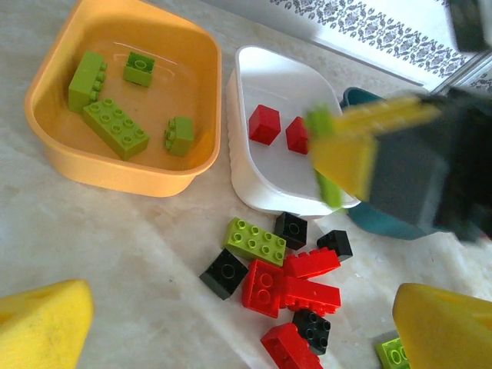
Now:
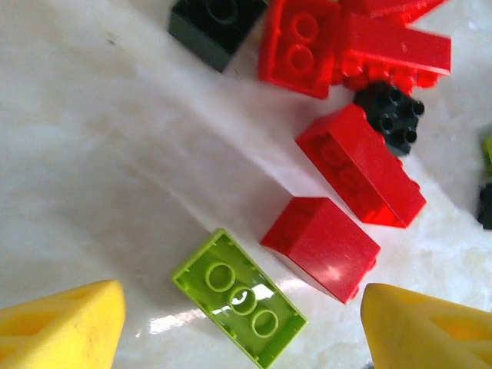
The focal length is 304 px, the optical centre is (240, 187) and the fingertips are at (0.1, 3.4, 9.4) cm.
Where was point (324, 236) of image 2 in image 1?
out of view
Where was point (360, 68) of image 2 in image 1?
[293, 302]
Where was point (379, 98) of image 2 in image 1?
[305, 318]
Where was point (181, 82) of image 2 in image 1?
[202, 303]
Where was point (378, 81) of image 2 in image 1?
[304, 308]
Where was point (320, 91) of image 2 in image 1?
[274, 314]
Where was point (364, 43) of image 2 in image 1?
[294, 291]
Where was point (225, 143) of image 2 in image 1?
[221, 340]
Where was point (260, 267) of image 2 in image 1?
out of view
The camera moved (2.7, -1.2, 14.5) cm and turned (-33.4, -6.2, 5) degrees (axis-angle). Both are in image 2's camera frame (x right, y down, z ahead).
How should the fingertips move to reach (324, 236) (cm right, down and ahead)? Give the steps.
Same point in image 1: out of view, so can't triangulate
Depth ≈ 13.1 cm
Right of the camera = (x − centre x) × depth ÷ focal length = (324 − 240) × 13.1 ÷ 304 = 3.6 cm
Down from the camera = (y − centre y) × depth ÷ focal length = (236 − 187) × 13.1 ÷ 304 = 2.1 cm
From the fingertips = (right, down, depth) − fingertips = (3.6, 2.1, 13.1) − (0.1, 3.4, 9.4) = (3.5, -1.3, 3.7) cm
Between the fingers? no
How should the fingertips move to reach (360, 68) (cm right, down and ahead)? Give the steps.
Same point in image 1: (293, 302)
Lens distortion: too large to triangulate
Depth ≈ 14.4 cm
Right of the camera = (x − centre x) × depth ÷ focal length = (360 − 240) × 14.4 ÷ 304 = 5.7 cm
Down from the camera = (y − centre y) × depth ÷ focal length = (68 − 187) × 14.4 ÷ 304 = -5.6 cm
From the fingertips = (right, down, depth) − fingertips = (5.7, -5.6, 14.4) − (0.1, 3.4, 9.4) = (5.6, -9.0, 5.0) cm
Between the fingers? no
